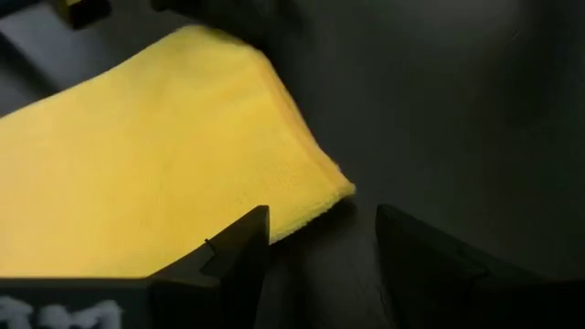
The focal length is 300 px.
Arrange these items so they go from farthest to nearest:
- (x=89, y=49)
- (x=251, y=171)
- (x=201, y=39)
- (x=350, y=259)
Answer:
(x=89, y=49)
(x=201, y=39)
(x=251, y=171)
(x=350, y=259)

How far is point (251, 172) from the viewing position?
0.147 metres

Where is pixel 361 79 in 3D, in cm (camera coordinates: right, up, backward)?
(3.9, 5.0, -17.3)

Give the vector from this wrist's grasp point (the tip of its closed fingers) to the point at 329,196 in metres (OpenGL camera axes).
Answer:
(0.004, 0.006, -0.019)

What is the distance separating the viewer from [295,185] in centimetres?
13.6

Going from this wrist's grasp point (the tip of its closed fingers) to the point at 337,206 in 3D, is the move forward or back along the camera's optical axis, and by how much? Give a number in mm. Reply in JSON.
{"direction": "forward", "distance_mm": 25}

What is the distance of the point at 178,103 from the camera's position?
0.620ft

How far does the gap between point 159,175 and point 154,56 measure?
0.109 meters

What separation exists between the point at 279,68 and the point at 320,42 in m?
0.035

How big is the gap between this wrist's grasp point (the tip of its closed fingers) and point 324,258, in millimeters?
23

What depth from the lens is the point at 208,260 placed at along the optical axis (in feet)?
0.211

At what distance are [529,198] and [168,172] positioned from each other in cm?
16.8

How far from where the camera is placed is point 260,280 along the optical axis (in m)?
0.090

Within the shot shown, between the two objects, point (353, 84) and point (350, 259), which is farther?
point (353, 84)

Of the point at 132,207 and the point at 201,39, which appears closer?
the point at 132,207

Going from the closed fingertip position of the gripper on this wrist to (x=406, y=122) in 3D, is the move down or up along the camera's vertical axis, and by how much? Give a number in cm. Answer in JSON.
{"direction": "up", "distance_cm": 4.1}

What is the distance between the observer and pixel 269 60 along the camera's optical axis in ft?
0.655

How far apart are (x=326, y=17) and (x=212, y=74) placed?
0.308 feet

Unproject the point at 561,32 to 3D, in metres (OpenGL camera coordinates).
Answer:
(0.142, 0.071, -0.157)

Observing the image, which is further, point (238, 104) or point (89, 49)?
point (89, 49)

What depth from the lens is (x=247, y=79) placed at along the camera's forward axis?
0.602 feet

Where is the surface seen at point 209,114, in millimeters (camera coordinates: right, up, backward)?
(-50, 31, -177)

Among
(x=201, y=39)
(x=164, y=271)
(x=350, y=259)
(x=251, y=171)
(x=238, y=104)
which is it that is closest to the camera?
(x=164, y=271)

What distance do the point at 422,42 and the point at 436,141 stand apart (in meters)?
0.075

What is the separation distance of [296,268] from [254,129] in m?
0.076

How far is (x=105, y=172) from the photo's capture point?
174mm

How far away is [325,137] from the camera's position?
0.156 metres
